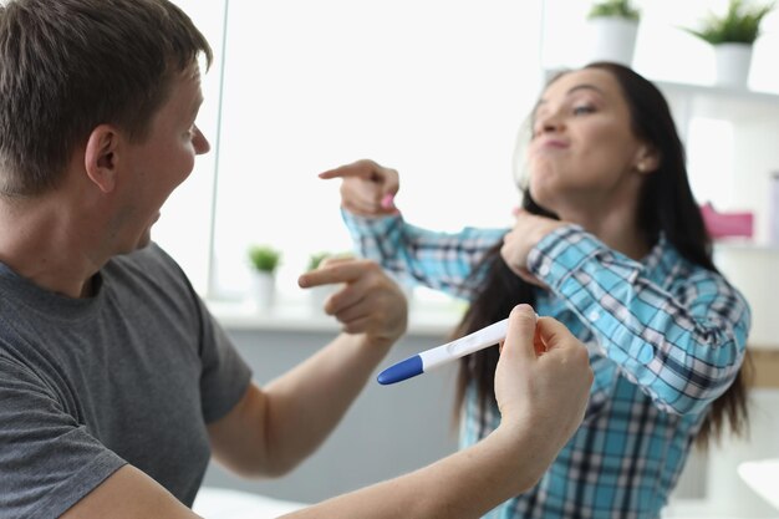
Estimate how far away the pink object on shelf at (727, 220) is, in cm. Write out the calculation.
Edges: (703, 220), (753, 220)
Real size ≈ 12.5 cm
Apparent size = 753 − 703 = 50 px
Focal length ≈ 1000 px
Depth = focal length × real size / apparent size = 1000 × 12.5 / 50 = 250.0 cm
